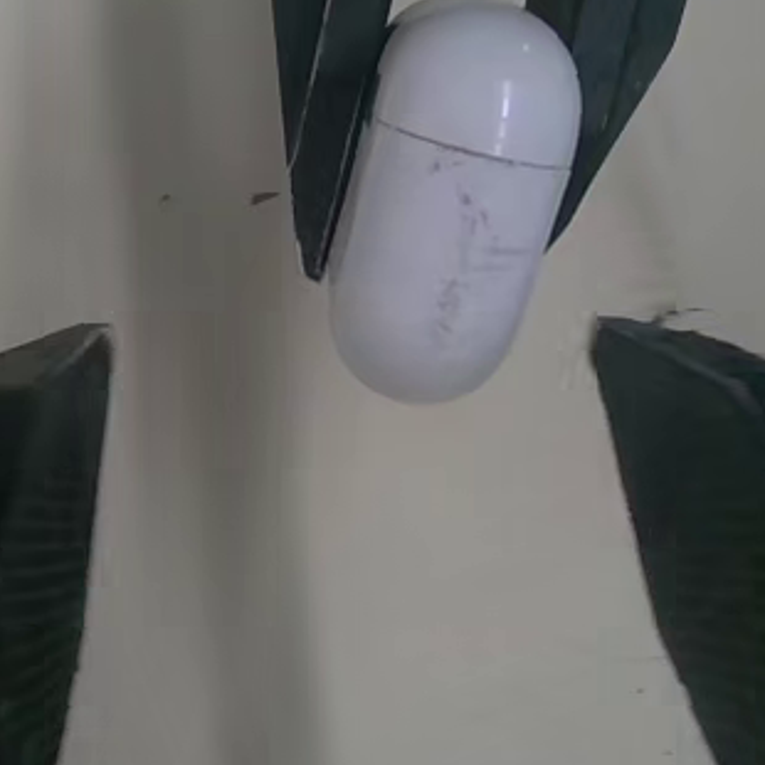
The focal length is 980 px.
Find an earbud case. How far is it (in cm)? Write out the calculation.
Pixel: (447, 210)
Edges: (351, 175), (552, 228)
Span in the image = sqrt((552 - 351)**2 + (228 - 175)**2) = 208 px
Real span ~ 2.1 cm
Distance = focal length * real span / span in the image = 980 * 2.1 / 208 = 9.9 cm
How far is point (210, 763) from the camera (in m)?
0.174
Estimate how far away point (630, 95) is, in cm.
11.0
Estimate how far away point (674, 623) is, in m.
0.083
